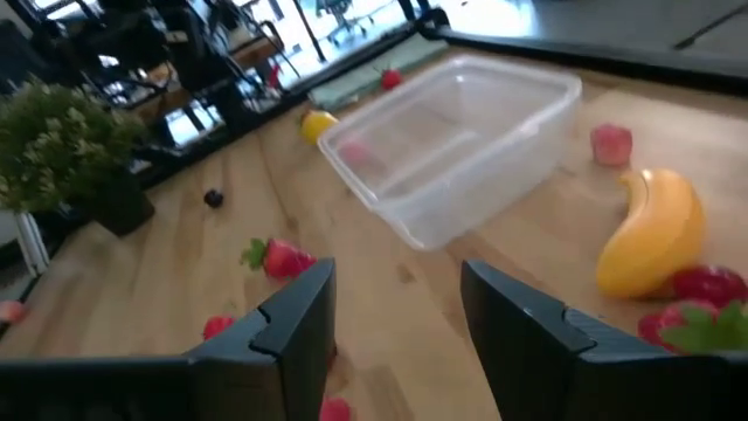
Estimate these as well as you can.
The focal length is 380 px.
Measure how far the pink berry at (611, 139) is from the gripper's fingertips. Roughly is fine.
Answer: about 24 cm
